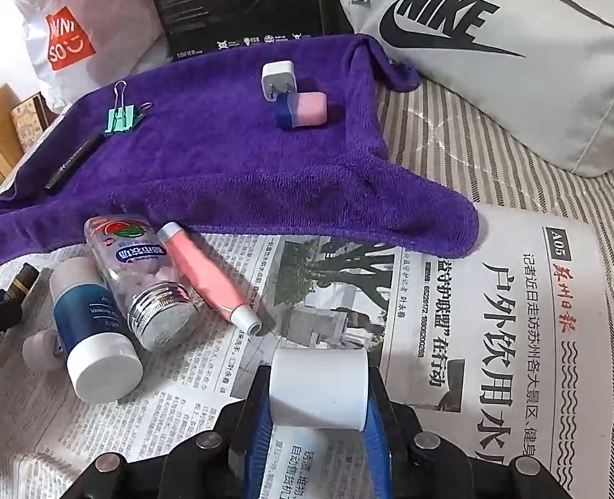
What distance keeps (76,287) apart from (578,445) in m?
0.243

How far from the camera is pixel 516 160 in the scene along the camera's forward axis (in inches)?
7.75

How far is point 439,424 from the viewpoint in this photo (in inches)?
4.32

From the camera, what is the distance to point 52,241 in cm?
20.1

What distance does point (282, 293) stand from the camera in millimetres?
157

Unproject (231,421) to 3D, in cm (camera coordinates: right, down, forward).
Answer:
(-2.1, 4.7, 8.2)

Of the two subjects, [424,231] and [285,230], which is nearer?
[424,231]

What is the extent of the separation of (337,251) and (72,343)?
0.439 ft

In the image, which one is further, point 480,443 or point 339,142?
point 339,142

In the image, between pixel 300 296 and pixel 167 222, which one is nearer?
pixel 300 296

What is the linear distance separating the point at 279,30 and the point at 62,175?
0.279 metres

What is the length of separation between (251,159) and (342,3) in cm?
23.5

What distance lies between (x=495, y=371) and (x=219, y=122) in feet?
0.841

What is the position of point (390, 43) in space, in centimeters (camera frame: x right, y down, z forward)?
(7.3, -19.2, 26.2)

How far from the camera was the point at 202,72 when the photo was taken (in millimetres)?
297

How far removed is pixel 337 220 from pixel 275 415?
9.5 centimetres

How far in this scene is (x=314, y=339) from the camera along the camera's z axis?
0.141 meters

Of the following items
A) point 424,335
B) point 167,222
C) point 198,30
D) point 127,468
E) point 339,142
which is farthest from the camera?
point 198,30

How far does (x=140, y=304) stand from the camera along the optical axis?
0.131 m

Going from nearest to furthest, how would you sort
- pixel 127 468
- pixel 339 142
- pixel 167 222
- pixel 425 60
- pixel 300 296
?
pixel 127 468, pixel 300 296, pixel 167 222, pixel 339 142, pixel 425 60

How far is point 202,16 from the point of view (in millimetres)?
329

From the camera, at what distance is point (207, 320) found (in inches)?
6.08

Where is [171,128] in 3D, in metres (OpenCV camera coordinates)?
(-0.118, -0.109, 0.267)
